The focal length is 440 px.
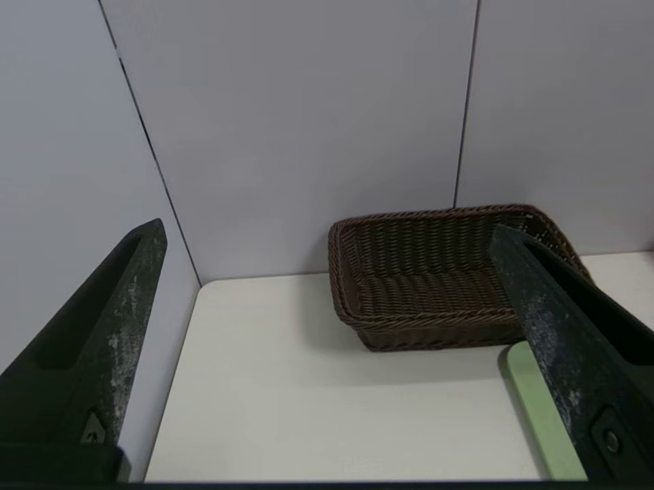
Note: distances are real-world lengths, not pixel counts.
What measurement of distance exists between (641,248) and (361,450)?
532 mm

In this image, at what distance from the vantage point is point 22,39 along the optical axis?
33.9 cm

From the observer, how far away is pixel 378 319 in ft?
1.65

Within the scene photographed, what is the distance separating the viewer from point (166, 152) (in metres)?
0.57

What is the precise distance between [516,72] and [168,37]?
0.40m

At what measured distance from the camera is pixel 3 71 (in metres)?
0.32

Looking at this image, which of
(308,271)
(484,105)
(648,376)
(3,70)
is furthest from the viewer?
(308,271)

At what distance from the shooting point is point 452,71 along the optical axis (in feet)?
1.70

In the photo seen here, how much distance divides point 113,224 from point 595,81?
57.1cm

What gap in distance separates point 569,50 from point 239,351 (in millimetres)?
546

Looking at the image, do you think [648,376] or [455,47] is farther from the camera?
[455,47]

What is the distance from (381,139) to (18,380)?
54.1cm

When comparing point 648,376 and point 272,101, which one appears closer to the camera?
point 648,376

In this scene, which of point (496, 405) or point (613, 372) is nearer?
point (613, 372)

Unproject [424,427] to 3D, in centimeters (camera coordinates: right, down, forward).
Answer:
(10.8, 20.6, 50.2)

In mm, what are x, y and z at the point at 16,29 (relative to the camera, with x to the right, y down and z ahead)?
(-249, -174, 333)

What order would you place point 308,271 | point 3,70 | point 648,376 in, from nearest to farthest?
point 648,376 → point 3,70 → point 308,271

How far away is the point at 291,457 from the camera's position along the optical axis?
1.587 feet

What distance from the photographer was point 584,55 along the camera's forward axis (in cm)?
51.2

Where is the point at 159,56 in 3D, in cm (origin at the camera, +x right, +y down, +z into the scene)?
(-19.4, -21.9, 49.5)

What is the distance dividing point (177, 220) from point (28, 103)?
312 mm

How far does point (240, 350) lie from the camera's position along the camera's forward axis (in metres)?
0.61

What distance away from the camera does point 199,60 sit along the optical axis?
500 mm
